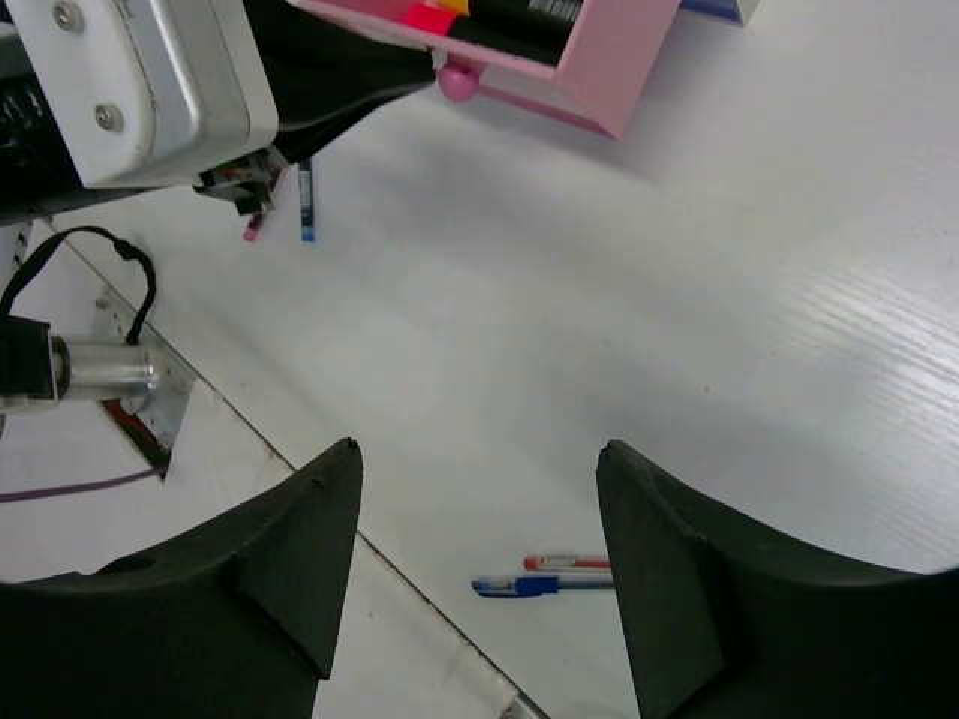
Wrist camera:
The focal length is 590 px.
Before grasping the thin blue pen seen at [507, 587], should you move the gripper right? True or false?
True
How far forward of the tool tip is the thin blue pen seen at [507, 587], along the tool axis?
Approx. 6.5 cm.
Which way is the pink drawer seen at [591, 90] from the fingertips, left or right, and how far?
Just about 4.5 cm right.
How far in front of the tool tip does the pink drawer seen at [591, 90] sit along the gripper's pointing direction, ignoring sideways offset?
Roughly 15.6 cm.
